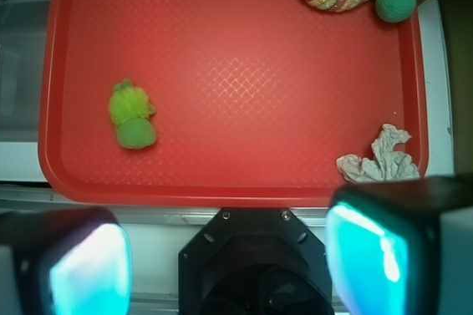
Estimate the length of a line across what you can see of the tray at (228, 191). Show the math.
Actual size ~ 41.4 cm
Edges: (43, 69), (422, 69)
Size in pixels = 422 - 43 = 379 px
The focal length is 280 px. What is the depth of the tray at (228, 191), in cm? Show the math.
Distance = focal length * actual size / size in pixels = 280 * 41.4 / 379 = 30.6 cm
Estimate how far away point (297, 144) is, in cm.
29.8
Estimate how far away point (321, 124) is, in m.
0.301
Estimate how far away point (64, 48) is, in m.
0.300
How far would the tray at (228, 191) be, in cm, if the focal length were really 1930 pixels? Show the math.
Distance = focal length * actual size / size in pixels = 1930 * 41.4 / 379 = 210.8 cm
